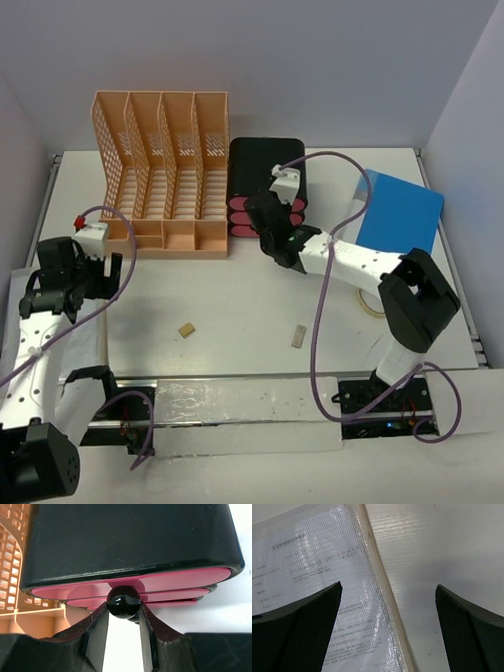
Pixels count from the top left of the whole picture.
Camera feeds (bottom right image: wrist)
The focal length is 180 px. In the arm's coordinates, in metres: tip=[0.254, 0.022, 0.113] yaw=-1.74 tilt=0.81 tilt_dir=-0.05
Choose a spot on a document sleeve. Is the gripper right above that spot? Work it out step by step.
Document sleeve: at (310, 574)
Going straight down, the gripper lands at: (399, 572)
Gap right in the image ≈ -0.137 m
Gap up in the image ≈ -0.005 m
Image right, in the arm's axes = (cos(yaw), sin(yaw)) = (cos(-1.74), sin(-1.74)) = (-0.168, -0.986)
Image up, in the arm's axes = (-sin(yaw), cos(yaw)) = (0.986, -0.168)
Move = gap right × image right + gap up × image up = -0.137 × (-0.168, -0.986) + (-0.005) × (0.986, -0.168) = (0.018, 0.136) m
Target = tip + move = (0.254, 0.022) + (0.018, 0.136) = (0.272, 0.158) m
Distance to move = √(0.018² + 0.136²) = 0.137 m
Lined up (within 0.02 m)? 0.137 ≥ 0.02, so no
